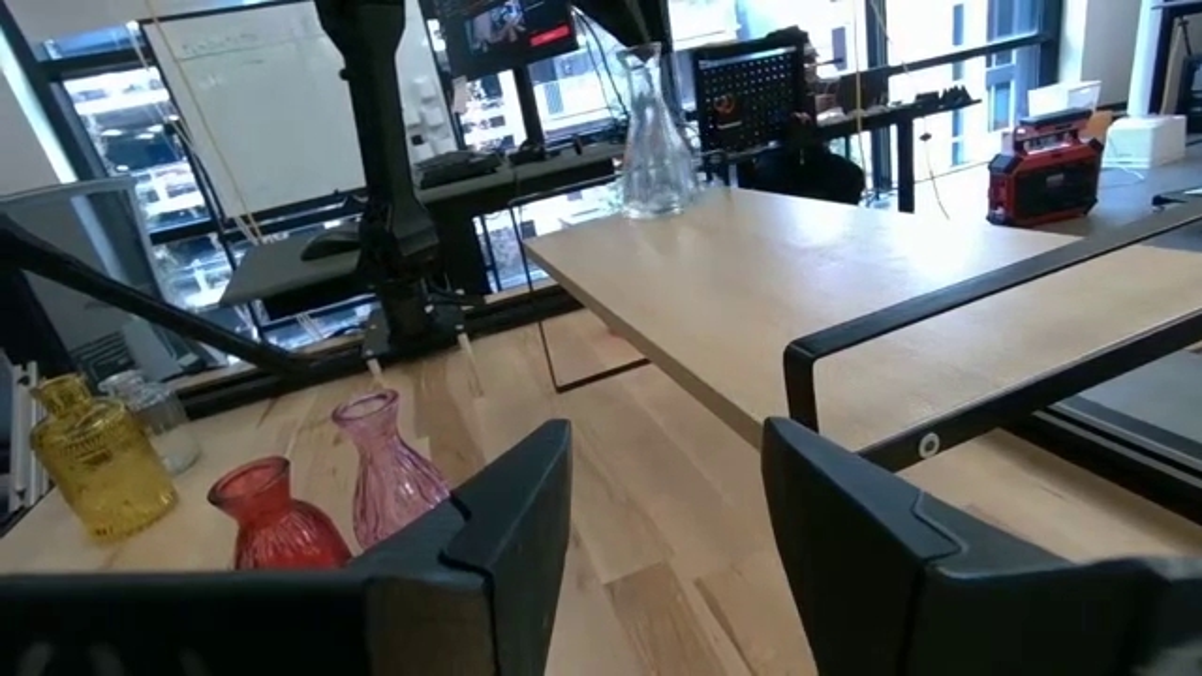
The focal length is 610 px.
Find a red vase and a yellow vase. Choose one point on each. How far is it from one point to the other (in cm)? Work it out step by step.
Red vase: at (290, 537), depth ~ 29.6 cm
Yellow vase: at (98, 457), depth ~ 45.9 cm
Gap in the image plane ~ 23.4 cm
Depth gap = 45.9 - 29.6 = 16.3 cm
Straight-line distance = sqrt(gap in the image plane**2 + depth gap**2) = sqrt(23.4**2 + 16.3**2) = 28.5 cm
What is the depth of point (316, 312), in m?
1.052
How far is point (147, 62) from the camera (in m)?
2.873
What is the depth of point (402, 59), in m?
3.078
